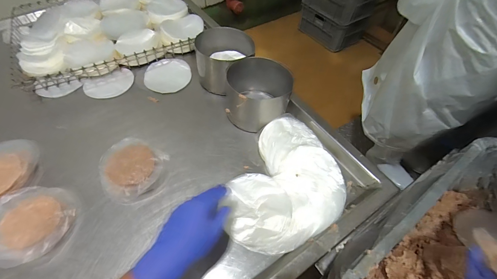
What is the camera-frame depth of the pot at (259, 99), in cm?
55.2
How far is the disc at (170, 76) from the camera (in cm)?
66.0
